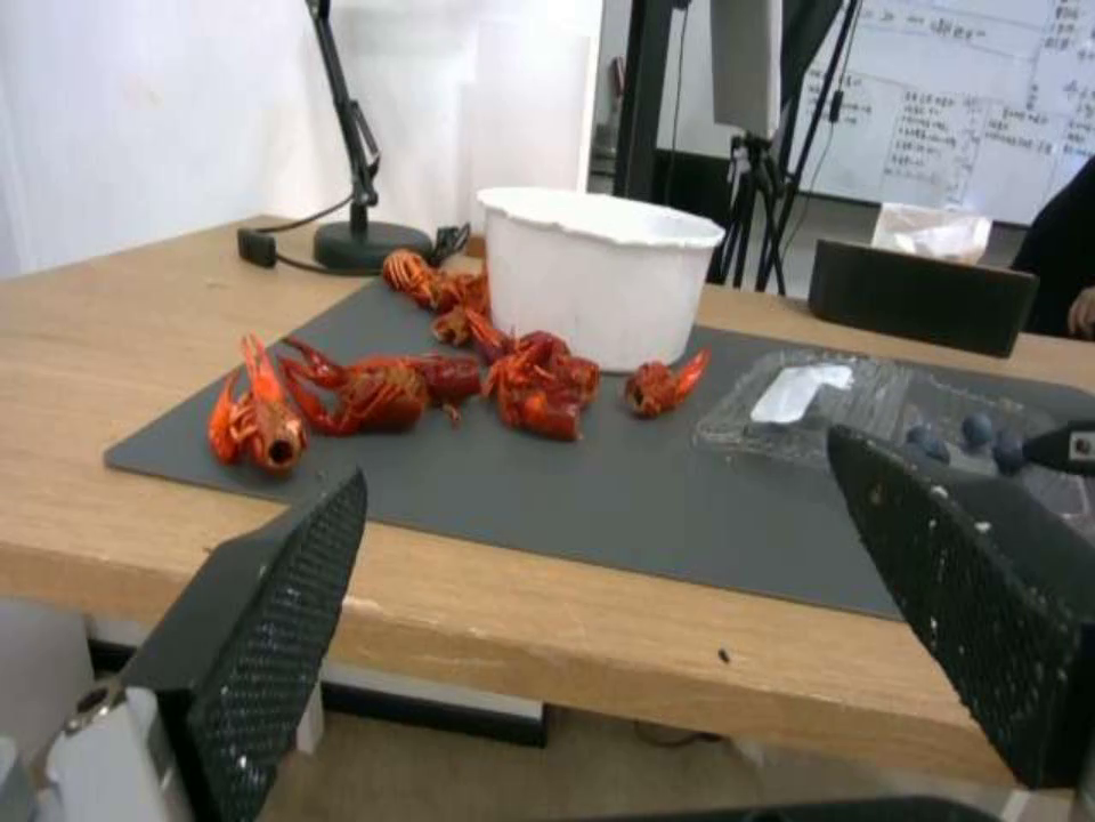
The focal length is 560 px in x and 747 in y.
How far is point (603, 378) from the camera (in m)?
0.457
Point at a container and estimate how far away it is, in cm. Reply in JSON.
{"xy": [602, 272], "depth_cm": 42.5}
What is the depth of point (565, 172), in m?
0.758
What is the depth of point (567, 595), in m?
0.247
